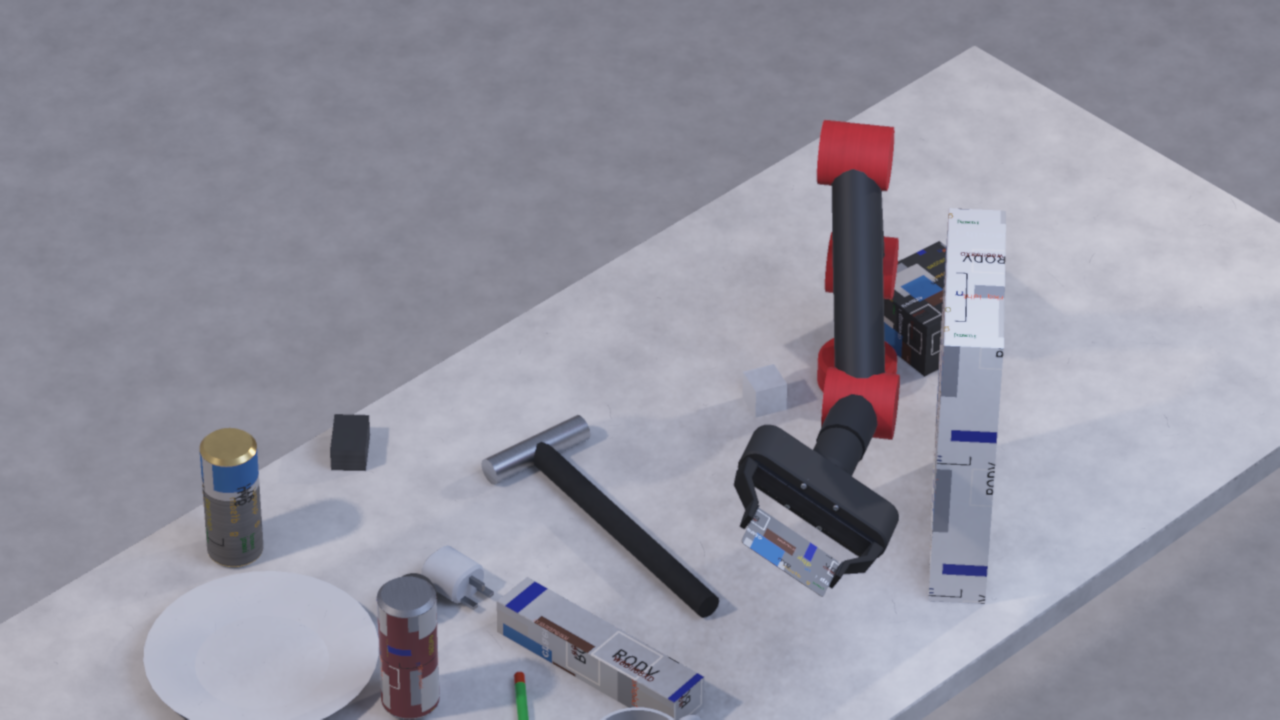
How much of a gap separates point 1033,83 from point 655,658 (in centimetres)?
101.5

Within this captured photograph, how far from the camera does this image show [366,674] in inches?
162.03

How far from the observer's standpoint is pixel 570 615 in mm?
4144

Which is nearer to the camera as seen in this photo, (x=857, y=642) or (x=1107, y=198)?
(x=857, y=642)

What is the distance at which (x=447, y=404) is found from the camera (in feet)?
14.54

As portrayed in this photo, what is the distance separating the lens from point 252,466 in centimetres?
418.1

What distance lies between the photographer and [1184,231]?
4646mm

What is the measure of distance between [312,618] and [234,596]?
0.08 meters

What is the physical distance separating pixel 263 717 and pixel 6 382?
71.77 inches

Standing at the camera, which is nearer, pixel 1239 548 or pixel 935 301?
pixel 935 301

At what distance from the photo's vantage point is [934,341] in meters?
4.45

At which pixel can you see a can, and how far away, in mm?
[231,497], 4189 mm

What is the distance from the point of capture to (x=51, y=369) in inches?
229.85

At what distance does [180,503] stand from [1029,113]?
4.484 ft

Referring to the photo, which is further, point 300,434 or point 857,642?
point 300,434

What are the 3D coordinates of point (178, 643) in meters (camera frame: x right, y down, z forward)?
(-0.423, 0.260, 4.156)

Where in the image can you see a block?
[350,442]

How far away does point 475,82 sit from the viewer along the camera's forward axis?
6.32 metres

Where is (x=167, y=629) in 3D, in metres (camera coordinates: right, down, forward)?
(-0.433, 0.247, 4.163)
